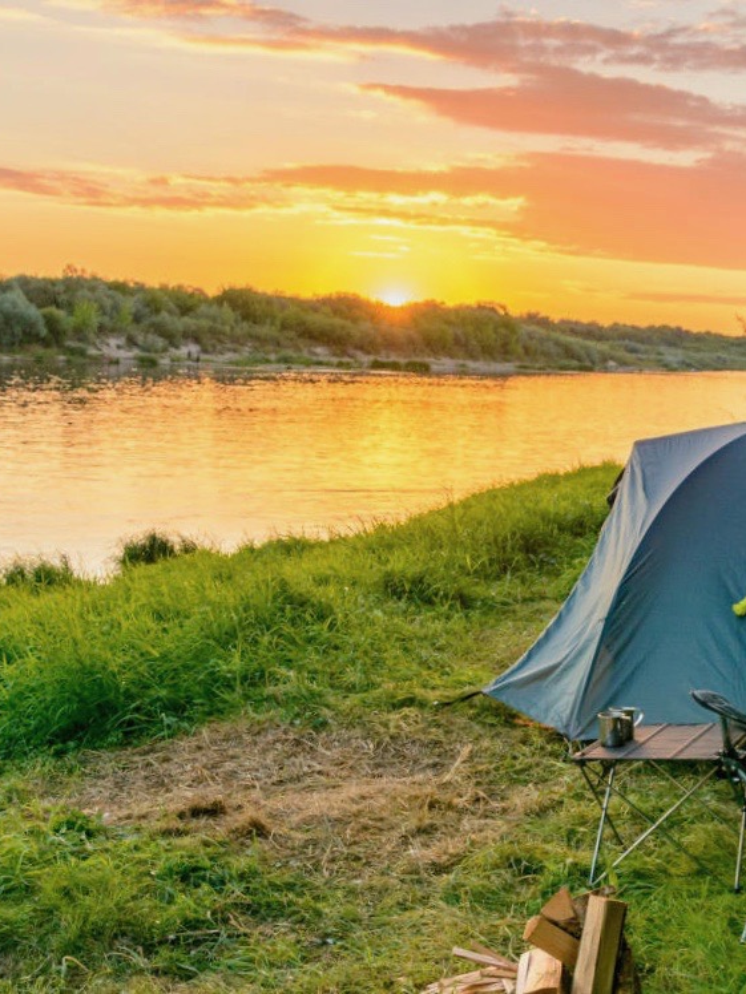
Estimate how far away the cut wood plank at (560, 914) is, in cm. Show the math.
Endpoints: (543, 904), (580, 928)
Real size ~ 12.3 cm
Size in the image = sqrt((580 - 543)**2 + (928 - 904)**2) = 44 px
Focal length ~ 1120 px
Distance = focal length * real size / size in the image = 1120 * 12.3 / 44 = 313.1 cm
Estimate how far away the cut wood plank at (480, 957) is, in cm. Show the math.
Endpoints: (451, 953), (517, 964)
Real size ~ 20.2 cm
Size in the image = sqrt((517 - 451)**2 + (964 - 953)**2) = 67 px
Distance = focal length * real size / size in the image = 1120 * 20.2 / 67 = 337.7 cm
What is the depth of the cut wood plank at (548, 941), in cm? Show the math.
Endpoints: (525, 925), (577, 955)
Real size ~ 16.3 cm
Size in the image = sqrt((577 - 525)**2 + (955 - 925)**2) = 60 px
Distance = focal length * real size / size in the image = 1120 * 16.3 / 60 = 304.3 cm
